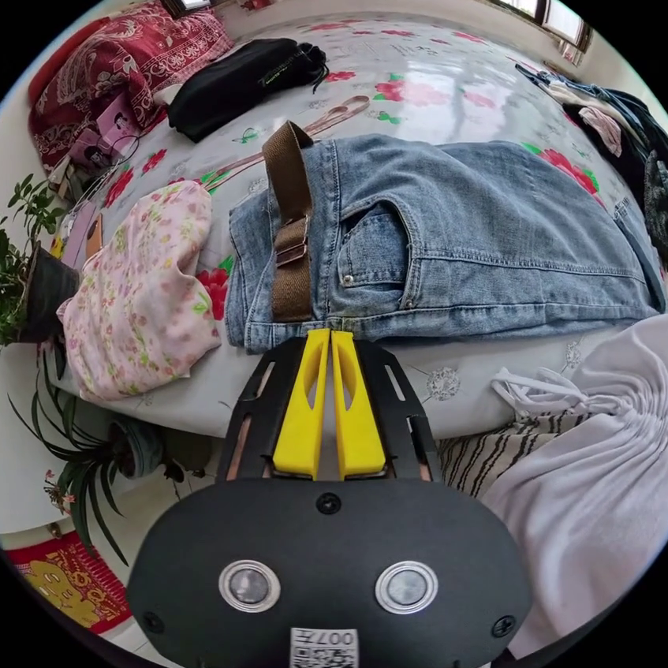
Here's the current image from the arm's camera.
[INFO] the spot at (188, 380) distance to camera: 35.6 centimeters
[INFO] the spot at (310, 155) distance to camera: 27.2 centimeters
[INFO] the spot at (503, 274) distance to camera: 26.9 centimeters
[INFO] the spot at (185, 203) distance to camera: 32.5 centimeters
[INFO] the spot at (268, 305) distance to camera: 29.5 centimeters
[INFO] the spot at (195, 289) distance to camera: 32.4 centimeters
